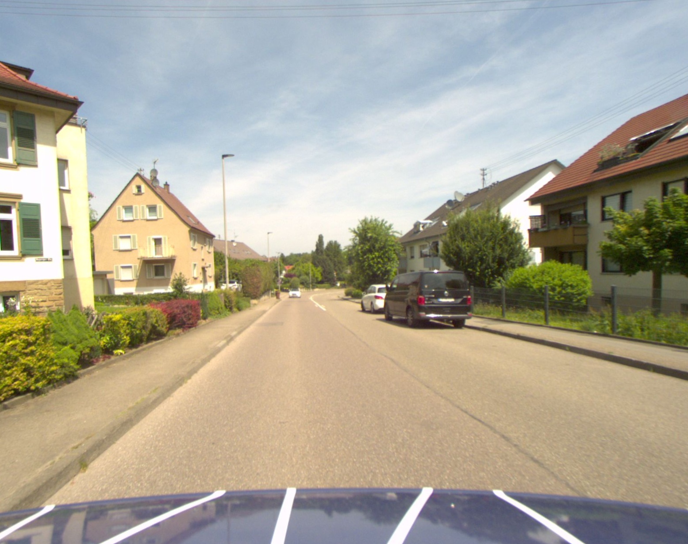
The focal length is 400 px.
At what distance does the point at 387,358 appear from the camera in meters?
8.87

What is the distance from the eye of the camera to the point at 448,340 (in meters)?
11.8

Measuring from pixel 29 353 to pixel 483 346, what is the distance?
9733 millimetres

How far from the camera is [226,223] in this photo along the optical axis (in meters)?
20.9

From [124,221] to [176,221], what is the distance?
185 inches

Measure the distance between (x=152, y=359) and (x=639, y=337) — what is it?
10.7 metres

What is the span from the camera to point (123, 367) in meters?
7.04

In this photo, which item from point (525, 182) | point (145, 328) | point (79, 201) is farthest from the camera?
point (525, 182)

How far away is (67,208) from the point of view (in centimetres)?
1632

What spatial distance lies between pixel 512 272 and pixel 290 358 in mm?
17701

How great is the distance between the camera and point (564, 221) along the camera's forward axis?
88.4ft

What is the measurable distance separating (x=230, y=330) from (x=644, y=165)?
1934cm

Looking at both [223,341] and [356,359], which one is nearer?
[356,359]

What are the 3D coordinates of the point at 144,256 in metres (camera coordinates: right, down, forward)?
(-18.36, -1.38, 34.66)

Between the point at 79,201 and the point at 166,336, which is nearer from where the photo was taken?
the point at 166,336

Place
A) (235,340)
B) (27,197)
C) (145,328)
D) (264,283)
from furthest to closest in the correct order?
(264,283)
(27,197)
(235,340)
(145,328)

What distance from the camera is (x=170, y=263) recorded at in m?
35.0

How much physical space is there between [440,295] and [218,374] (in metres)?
8.38

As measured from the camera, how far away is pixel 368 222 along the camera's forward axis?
150 ft

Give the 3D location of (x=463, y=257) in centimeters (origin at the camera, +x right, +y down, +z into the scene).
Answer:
(614, -70, 2265)

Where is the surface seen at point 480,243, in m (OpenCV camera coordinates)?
(6.90, -1.45, 22.26)

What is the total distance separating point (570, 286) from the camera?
18.7 meters

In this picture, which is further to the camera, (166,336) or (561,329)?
(561,329)
